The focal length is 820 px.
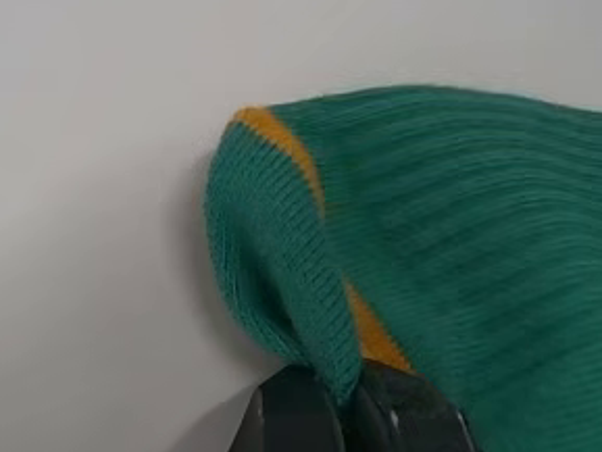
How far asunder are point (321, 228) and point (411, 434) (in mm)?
29

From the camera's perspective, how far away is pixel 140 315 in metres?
0.100

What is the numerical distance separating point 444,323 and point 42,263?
50 mm

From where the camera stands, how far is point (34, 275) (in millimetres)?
96

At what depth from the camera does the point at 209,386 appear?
10.1 cm

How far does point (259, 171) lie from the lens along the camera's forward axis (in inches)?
3.67

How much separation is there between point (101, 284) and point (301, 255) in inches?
1.03

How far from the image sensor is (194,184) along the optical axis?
0.109m

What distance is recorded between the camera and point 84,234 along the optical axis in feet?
0.328

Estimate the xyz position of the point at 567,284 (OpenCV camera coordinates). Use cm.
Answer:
(3.4, 0.7, 10.5)

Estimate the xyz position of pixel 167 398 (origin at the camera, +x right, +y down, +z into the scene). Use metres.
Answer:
(-0.016, 0.021, 0.098)

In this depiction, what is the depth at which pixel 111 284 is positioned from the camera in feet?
0.326

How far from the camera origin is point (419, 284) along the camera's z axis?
10.3 centimetres

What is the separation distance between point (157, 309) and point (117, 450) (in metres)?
0.018

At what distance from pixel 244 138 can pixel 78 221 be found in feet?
0.077

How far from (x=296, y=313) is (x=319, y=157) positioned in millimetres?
23

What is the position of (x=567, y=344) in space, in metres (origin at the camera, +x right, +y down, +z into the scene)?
(0.033, 0.015, 0.104)

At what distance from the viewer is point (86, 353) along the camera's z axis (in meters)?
0.096
